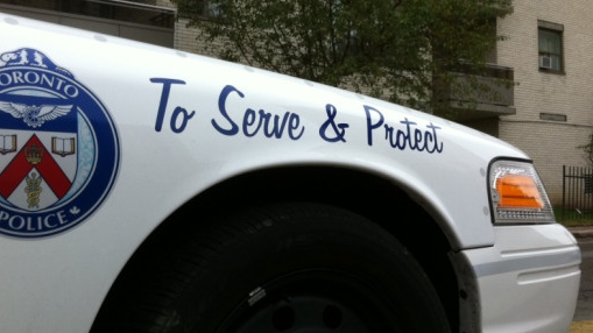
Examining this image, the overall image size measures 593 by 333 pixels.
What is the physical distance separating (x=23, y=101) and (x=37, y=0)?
12345mm

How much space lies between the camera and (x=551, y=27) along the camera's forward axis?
78.5ft

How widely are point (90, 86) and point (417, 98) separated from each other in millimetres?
10827

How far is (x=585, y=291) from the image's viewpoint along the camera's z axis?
21.8 feet

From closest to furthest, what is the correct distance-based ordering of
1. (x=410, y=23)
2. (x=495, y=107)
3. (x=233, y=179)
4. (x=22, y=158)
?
(x=22, y=158)
(x=233, y=179)
(x=410, y=23)
(x=495, y=107)

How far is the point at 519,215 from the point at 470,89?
12150 mm

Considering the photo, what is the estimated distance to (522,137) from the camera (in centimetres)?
2273

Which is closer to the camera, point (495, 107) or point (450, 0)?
point (450, 0)

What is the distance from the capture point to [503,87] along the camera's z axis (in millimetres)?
21212

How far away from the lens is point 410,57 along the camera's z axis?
35.2ft

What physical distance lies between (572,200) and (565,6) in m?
8.24

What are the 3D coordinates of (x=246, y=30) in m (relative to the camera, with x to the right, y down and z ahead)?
(-0.97, -2.64, 11.57)

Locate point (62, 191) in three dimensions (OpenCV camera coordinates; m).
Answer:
(-0.54, 0.06, 1.38)

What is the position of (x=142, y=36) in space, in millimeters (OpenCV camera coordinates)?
(-3426, -2894, 13309)

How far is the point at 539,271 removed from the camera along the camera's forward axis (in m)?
2.24

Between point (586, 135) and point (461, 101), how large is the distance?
48.6ft

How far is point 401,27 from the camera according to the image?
1007cm

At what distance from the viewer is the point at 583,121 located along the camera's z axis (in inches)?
970

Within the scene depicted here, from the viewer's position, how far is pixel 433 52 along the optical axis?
11799mm

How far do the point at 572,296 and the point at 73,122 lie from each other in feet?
6.68

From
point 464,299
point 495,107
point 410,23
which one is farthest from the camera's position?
point 495,107

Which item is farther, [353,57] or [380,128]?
[353,57]
